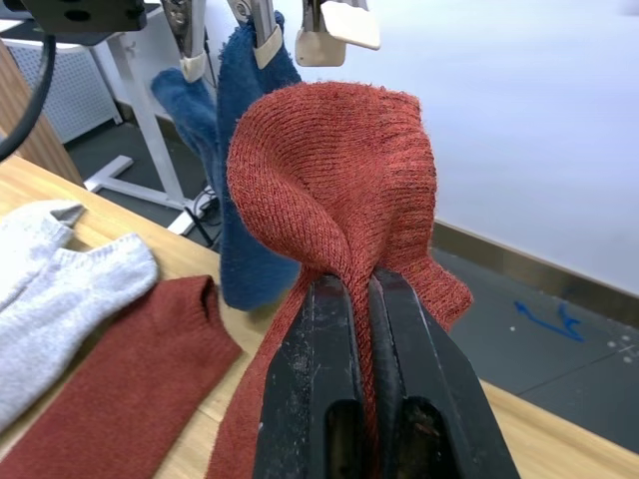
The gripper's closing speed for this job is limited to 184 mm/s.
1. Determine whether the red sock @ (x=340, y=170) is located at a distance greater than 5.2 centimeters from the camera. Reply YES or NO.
YES
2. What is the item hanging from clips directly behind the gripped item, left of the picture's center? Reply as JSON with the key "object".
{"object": "blue sock"}
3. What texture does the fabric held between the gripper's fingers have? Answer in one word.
Ribbed
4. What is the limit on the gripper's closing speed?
184 mm/s
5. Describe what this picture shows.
A black gripper holds a rust-red sock up near some metal clips, with blue socks already hanging and more socks lying on a wooden table.
